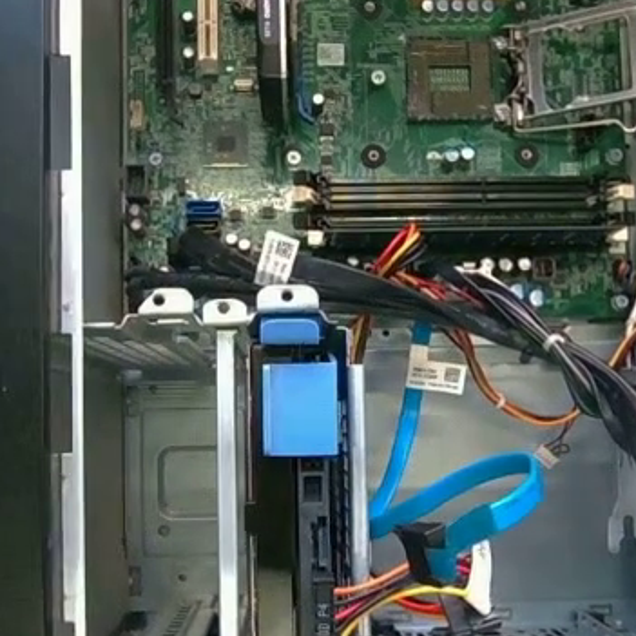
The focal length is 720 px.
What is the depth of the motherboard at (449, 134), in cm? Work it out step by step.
Actual size ≈ 24.4 cm
Opposite edges: (127, 134), (627, 134)
Size in the image = 627 − 127 = 500 px
Distance = focal length × actual size / size in the image = 720 × 24.4 / 500 = 35.1 cm
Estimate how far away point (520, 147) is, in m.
0.351
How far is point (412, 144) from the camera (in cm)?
35.1
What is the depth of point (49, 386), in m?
0.188
